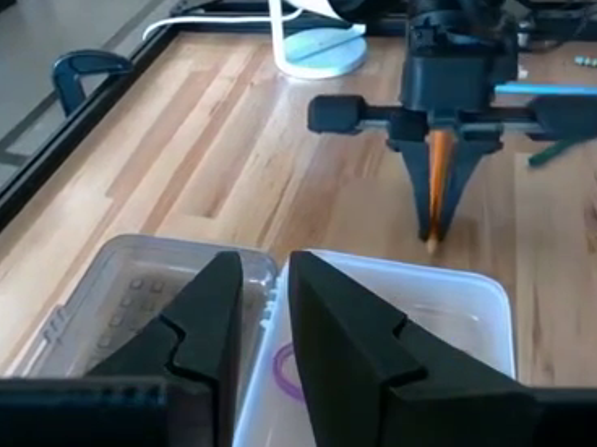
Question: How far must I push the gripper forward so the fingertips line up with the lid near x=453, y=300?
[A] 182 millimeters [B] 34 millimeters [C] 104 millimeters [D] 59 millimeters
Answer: A

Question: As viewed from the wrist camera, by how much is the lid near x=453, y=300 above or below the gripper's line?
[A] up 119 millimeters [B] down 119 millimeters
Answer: B

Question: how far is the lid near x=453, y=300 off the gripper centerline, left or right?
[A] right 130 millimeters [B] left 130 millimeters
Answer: A

